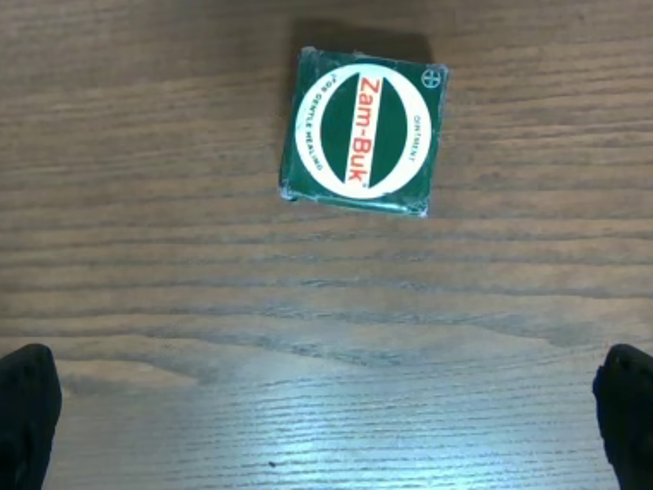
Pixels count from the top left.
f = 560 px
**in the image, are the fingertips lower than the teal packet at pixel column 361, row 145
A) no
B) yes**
B

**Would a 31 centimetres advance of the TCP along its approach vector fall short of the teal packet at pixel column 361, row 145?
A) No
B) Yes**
A

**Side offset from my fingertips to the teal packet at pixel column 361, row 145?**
right by 1.7 centimetres

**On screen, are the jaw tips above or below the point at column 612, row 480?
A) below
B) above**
B

